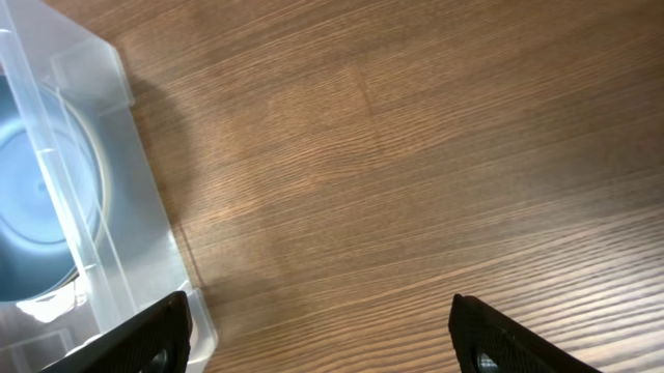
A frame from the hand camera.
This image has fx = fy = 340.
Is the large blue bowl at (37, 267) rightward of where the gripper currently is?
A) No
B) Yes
A) No
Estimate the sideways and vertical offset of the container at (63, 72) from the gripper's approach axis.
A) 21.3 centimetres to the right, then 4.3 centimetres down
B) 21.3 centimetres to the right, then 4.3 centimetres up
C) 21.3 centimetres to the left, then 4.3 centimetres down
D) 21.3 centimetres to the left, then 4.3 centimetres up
D) 21.3 centimetres to the left, then 4.3 centimetres up
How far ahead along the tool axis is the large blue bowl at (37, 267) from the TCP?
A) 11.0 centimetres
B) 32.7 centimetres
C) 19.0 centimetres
C) 19.0 centimetres
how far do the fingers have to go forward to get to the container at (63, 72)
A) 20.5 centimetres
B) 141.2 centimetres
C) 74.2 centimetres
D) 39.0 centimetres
A) 20.5 centimetres
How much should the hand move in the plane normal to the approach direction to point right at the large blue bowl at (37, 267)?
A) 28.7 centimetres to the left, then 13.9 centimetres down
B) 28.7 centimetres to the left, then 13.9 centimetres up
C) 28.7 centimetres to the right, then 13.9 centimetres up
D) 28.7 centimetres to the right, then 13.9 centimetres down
A) 28.7 centimetres to the left, then 13.9 centimetres down
